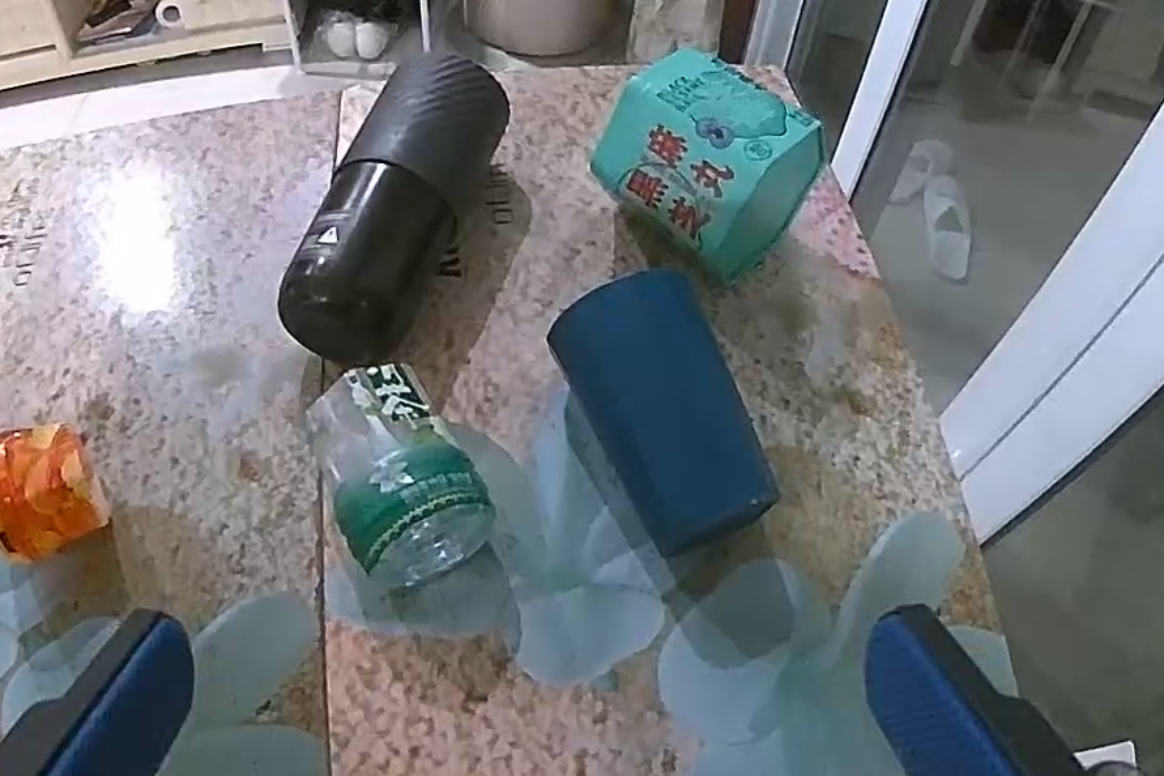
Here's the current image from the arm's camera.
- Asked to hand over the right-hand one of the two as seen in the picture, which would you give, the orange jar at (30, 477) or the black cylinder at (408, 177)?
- the black cylinder
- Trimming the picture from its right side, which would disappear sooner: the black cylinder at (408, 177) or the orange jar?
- the black cylinder
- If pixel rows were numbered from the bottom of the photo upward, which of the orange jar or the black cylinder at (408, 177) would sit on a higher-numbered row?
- the black cylinder
